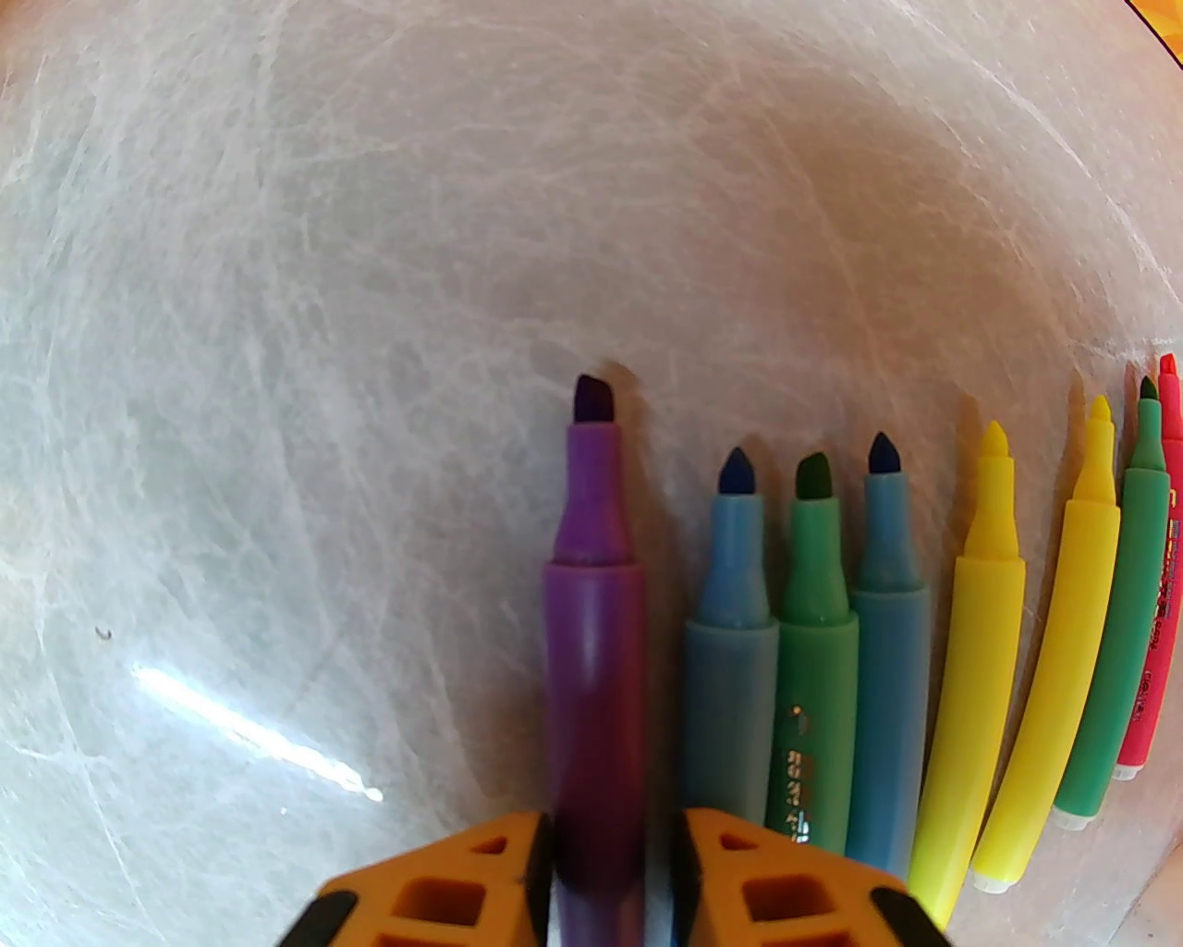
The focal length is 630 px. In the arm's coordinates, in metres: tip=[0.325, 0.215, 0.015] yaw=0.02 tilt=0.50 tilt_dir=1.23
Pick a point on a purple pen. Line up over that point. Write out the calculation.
Purple pen: at (591, 601)
Spot straight below the gripper: (611, 816)
Error right in the image ≈ -0.004 m
Error up in the image ≈ 0.037 m
Image right, in the arm's axes = (cos(yaw), sin(yaw)) = (cos(0.02), sin(0.02)) = (1.000, 0.020)
Image up, in the arm's axes = (-sin(yaw), cos(yaw)) = (-0.020, 1.000)
Move = error right × image right + error up × image up = -0.004 × (1.000, 0.020) + 0.037 × (-0.020, 1.000) = (-0.005, 0.037) m
Target = tip + move = (0.325, 0.215) + (-0.005, 0.037) = (0.320, 0.252) m
Distance to move = √((-0.005)² + 0.037²) = 0.037 m
Lined up before the move (within 0.02 m)? 0.037 ≥ 0.02, so no
